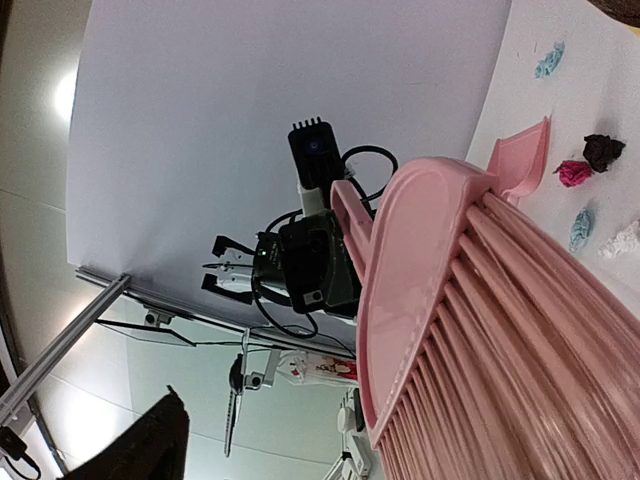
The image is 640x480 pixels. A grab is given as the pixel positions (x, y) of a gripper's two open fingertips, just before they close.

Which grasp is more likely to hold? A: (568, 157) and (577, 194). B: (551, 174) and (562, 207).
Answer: A

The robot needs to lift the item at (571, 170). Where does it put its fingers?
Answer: [[568, 158], [580, 192]]

